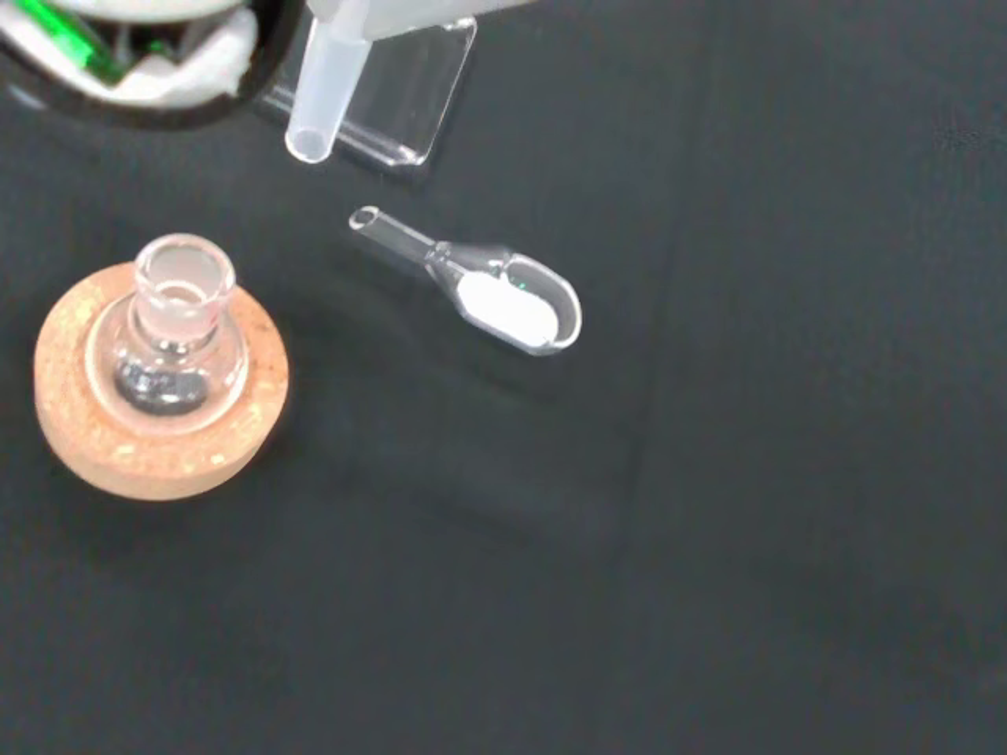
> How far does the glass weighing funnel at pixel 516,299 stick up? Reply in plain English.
In this pose, the height of the glass weighing funnel at pixel 516,299 is 2 cm.
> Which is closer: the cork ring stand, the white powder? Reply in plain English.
Of the cork ring stand and the white powder, nearest the camera position is the cork ring stand.
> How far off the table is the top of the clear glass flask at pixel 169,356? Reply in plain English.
The top of the clear glass flask at pixel 169,356 is 9 cm above the table.
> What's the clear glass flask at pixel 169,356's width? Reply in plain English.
A grasp on the clear glass flask at pixel 169,356 requires a jaw opening of about 5 cm.
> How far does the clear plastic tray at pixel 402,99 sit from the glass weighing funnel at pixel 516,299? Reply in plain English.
The segment joining the glass weighing funnel at pixel 516,299 and the clear plastic tray at pixel 402,99 has a length of 11 cm.
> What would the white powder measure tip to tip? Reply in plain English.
Tip to tip, the white powder measures about 5 cm.
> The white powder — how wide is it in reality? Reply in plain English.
The estimated width of the white powder is 2 cm.
